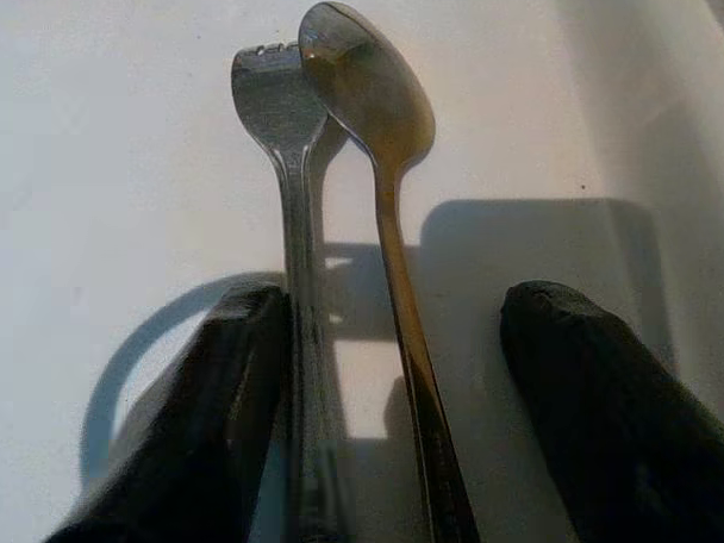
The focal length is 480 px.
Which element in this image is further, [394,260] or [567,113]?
[567,113]

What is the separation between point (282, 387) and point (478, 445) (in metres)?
0.039

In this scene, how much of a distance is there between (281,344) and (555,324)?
0.164 ft

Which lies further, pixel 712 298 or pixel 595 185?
pixel 595 185

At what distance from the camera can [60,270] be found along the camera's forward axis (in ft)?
0.367

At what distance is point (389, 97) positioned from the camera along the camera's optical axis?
0.398ft

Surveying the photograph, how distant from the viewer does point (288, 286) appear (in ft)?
0.340

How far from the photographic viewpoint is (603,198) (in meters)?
0.114

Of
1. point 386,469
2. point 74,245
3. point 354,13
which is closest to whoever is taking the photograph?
point 386,469

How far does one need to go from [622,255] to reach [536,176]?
2.7 centimetres

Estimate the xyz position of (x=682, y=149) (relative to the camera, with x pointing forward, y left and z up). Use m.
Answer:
(0.100, -0.066, 0.025)

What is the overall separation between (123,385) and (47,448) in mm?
17

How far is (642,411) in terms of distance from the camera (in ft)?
0.206

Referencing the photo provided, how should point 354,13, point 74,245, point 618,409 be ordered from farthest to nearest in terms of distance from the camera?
point 354,13, point 74,245, point 618,409

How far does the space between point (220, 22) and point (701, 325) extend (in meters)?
0.158

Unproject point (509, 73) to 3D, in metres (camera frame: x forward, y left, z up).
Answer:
(0.135, -0.041, 0.056)

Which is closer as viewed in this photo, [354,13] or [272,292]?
[272,292]

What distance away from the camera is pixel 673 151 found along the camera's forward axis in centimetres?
10.2

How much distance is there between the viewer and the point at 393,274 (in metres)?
0.103

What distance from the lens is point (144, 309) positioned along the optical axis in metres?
0.106

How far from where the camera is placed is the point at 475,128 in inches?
4.97

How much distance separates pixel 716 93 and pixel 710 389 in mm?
58

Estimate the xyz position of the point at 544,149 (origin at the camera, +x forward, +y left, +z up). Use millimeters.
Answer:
(122, -46, 31)
